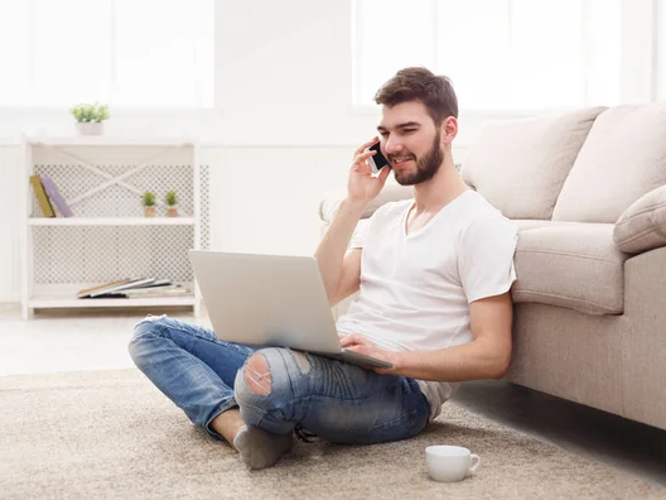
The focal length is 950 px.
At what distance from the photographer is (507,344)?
6.41ft

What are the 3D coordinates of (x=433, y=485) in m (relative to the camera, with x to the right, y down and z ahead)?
(0.18, 0.43, 1.75)

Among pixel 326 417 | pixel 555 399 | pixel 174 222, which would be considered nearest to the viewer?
pixel 326 417

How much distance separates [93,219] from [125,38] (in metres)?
1.04

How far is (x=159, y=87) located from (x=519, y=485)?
376 cm

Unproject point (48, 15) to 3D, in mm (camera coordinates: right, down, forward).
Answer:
(-1471, -1210, 4908)

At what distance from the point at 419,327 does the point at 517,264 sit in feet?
0.87

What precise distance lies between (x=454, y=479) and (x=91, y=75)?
378 centimetres

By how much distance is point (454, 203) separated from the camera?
2023mm

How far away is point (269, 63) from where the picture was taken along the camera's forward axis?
16.3ft

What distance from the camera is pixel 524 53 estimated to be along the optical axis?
534 centimetres

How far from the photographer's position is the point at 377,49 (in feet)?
17.0

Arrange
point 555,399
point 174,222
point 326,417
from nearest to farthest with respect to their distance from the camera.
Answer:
point 326,417
point 555,399
point 174,222

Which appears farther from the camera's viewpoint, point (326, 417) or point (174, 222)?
point (174, 222)

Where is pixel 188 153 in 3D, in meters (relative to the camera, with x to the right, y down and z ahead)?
(-0.75, -0.50, 4.94)

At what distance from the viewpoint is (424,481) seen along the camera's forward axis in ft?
5.81

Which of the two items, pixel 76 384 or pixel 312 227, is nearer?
pixel 76 384

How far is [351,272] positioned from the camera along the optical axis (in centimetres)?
221

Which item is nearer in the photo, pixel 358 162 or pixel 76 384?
pixel 358 162

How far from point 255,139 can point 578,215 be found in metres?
2.48

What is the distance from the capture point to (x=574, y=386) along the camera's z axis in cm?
199

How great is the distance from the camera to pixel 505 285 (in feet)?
6.35

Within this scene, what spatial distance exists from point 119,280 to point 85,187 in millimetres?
521
